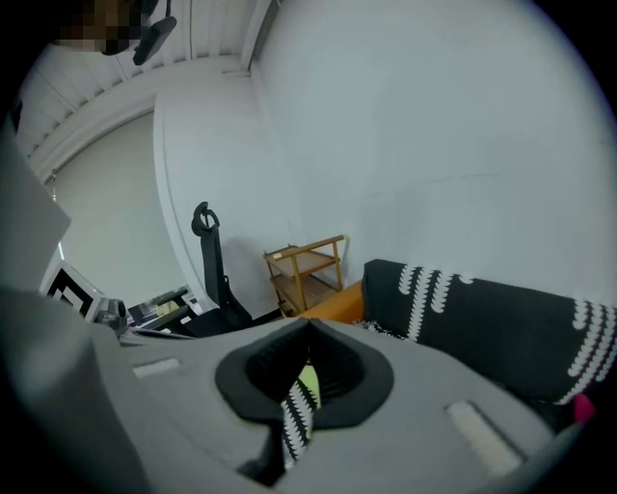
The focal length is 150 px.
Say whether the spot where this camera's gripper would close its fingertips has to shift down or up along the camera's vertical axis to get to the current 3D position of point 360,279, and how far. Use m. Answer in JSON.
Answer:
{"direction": "down", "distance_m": 0.116}

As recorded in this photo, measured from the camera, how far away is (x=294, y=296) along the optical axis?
0.921m

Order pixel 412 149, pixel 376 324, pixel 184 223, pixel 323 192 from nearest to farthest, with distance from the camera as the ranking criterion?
1. pixel 412 149
2. pixel 376 324
3. pixel 323 192
4. pixel 184 223

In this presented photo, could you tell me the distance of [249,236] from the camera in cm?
121.5

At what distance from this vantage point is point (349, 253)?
78.6cm

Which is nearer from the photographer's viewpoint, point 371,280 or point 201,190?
point 371,280

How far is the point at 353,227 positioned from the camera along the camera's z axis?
0.702m

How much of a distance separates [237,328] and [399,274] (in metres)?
0.853

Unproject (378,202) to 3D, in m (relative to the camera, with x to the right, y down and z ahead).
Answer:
(0.281, -0.184, 0.539)

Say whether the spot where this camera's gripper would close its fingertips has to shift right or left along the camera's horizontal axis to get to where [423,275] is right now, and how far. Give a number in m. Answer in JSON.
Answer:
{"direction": "right", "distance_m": 0.394}

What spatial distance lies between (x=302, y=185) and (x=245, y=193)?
1.743 feet

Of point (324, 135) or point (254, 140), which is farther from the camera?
point (254, 140)

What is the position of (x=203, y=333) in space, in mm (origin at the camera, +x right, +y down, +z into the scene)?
(-684, 560, 759)

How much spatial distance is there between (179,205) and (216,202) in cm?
31.5

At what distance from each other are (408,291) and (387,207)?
322mm

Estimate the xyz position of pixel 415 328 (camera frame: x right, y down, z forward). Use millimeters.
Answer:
(388, 290, 416)

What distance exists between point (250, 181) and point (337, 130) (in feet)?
2.872

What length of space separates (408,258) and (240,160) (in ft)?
4.592

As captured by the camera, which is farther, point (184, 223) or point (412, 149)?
point (184, 223)

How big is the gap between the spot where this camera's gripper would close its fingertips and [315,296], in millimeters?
789

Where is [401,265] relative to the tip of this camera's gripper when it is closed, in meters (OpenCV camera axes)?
(0.363, 0.015, 0.395)

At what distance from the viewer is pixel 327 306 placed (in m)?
0.591

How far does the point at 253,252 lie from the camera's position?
1242 millimetres

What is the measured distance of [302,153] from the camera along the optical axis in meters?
0.859

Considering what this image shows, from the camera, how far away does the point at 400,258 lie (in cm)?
52.0

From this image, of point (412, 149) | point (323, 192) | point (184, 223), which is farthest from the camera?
point (184, 223)

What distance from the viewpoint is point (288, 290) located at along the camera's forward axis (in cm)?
101.6
